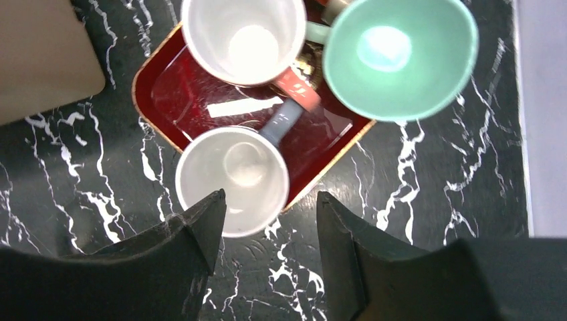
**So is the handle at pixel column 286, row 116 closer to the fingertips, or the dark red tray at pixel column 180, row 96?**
Pretty sure it's the handle.

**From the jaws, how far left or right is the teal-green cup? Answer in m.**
0.106 metres to the right.

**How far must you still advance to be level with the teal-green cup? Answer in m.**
Around 0.140 metres forward.

